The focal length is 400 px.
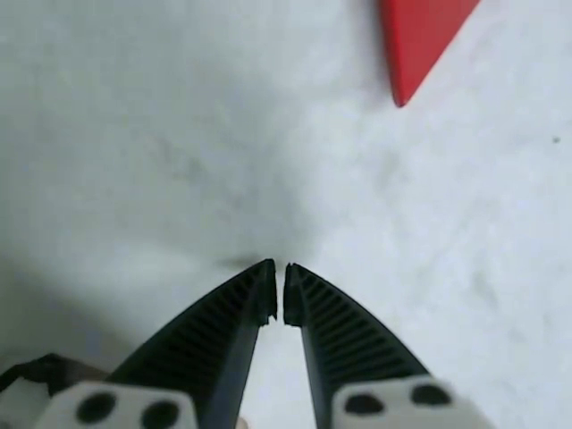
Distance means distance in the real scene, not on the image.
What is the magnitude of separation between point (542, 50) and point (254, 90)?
0.250 ft

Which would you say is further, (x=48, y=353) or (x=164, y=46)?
(x=48, y=353)

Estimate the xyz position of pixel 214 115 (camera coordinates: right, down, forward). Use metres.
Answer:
(-0.022, -0.026, 0.107)

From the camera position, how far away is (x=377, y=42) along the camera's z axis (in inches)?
4.04

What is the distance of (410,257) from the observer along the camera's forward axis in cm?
12.5

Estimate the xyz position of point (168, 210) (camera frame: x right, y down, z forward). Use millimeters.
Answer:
(-37, -1, 116)

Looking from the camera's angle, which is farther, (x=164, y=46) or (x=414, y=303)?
(x=414, y=303)

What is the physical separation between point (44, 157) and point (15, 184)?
0.012 m

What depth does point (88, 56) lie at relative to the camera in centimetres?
10.0

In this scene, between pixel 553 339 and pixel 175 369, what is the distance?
0.128 meters

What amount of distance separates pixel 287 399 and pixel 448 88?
0.115m

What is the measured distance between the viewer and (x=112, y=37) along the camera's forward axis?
0.323ft

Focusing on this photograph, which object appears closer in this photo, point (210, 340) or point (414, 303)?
point (210, 340)

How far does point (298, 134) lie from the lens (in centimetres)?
11.0

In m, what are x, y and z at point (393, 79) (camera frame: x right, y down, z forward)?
(0.024, -0.033, 0.099)

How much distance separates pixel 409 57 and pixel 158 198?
0.076 meters

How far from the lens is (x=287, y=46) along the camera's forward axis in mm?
102

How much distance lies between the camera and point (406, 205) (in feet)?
0.390

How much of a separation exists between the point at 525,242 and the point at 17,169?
0.489 ft

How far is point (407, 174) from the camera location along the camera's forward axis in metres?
0.116

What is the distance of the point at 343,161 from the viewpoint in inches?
4.46
